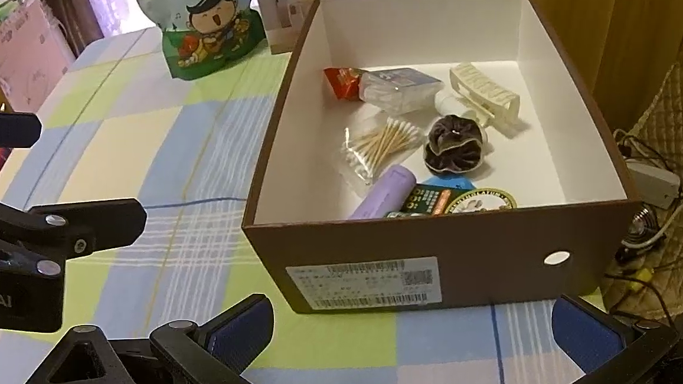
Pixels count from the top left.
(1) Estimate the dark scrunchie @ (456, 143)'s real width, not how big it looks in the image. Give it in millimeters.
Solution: 56
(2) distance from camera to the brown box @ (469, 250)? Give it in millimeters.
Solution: 264
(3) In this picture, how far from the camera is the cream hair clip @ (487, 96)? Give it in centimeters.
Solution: 42.2
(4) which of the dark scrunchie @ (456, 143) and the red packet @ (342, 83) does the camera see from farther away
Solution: red packet
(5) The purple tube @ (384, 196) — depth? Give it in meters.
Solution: 0.370
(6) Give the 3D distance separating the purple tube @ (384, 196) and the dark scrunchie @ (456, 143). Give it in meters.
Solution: 0.079
